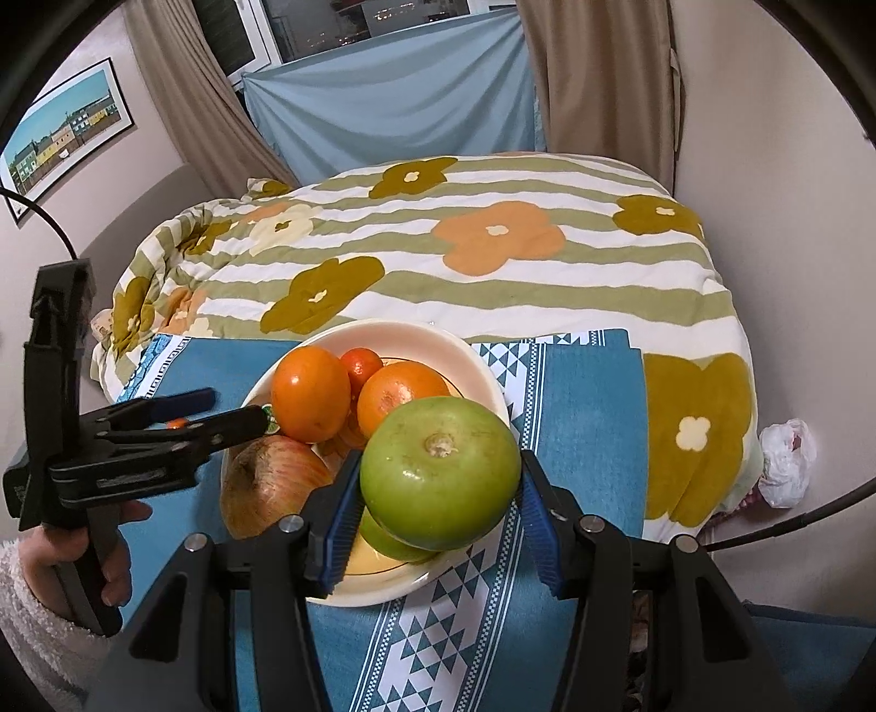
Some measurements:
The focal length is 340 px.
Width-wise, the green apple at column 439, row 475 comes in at 0.048 m.
